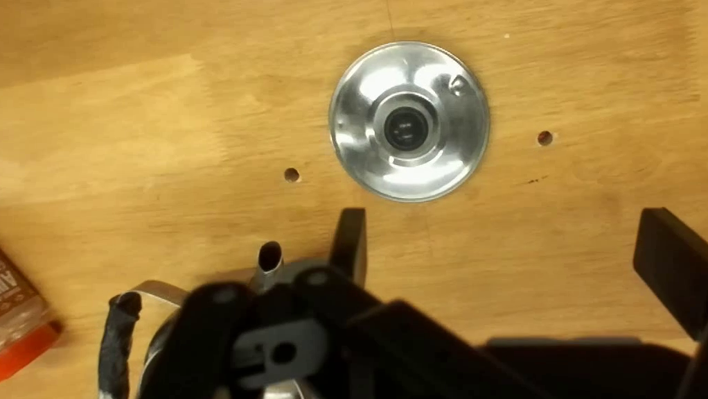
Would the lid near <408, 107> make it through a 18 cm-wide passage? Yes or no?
yes

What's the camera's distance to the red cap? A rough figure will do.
32 cm

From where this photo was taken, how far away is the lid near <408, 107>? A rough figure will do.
28 cm

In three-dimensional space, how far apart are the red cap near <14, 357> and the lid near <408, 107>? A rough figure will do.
30 cm

